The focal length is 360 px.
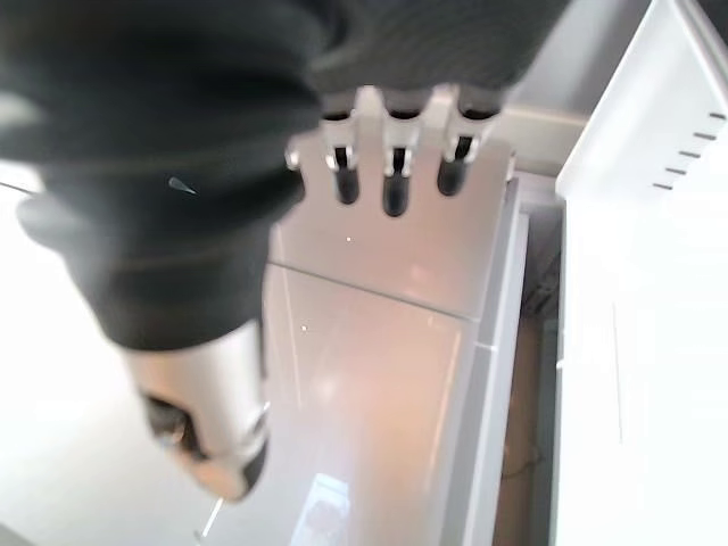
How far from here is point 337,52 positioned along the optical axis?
0.229 ft

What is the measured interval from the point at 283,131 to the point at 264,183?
10 mm

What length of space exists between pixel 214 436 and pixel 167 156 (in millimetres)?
74

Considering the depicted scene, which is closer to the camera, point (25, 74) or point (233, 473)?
point (25, 74)

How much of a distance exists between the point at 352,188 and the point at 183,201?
0.14 meters

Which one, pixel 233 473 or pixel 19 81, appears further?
pixel 233 473

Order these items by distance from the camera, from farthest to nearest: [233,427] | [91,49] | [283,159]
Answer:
[233,427]
[283,159]
[91,49]

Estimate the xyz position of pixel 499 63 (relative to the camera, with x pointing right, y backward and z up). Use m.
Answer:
(0.037, -0.088, 0.056)

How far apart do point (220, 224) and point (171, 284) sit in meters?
0.02

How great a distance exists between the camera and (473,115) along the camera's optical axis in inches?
5.71

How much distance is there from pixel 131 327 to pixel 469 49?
3.84 inches

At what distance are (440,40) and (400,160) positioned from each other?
103mm

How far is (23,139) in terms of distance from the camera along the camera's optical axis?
50mm

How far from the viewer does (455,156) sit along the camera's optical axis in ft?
0.57

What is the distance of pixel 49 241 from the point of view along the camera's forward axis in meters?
0.06

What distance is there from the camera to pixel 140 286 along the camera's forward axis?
0.220 feet

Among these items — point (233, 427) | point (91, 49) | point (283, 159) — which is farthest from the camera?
point (233, 427)

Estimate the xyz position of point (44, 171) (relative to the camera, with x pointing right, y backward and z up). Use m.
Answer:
(-0.043, -0.051, 0.017)

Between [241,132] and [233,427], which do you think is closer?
[241,132]

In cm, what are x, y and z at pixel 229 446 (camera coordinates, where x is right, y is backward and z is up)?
(-3.3, -10.1, -4.4)

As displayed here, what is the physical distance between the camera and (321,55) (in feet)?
0.21

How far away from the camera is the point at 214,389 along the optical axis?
89mm

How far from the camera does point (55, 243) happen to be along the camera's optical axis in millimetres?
61
